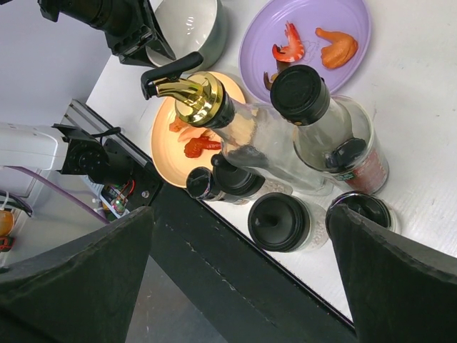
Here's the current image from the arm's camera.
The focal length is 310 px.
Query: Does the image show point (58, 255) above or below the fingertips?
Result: below
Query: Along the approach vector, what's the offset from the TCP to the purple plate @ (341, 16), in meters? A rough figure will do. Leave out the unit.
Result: 0.37
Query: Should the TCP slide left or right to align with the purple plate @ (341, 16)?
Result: right
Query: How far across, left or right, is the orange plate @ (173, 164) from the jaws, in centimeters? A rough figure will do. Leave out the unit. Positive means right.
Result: -12
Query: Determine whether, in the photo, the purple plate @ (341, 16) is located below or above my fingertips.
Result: above
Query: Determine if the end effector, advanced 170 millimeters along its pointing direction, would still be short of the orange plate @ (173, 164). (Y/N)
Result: Y
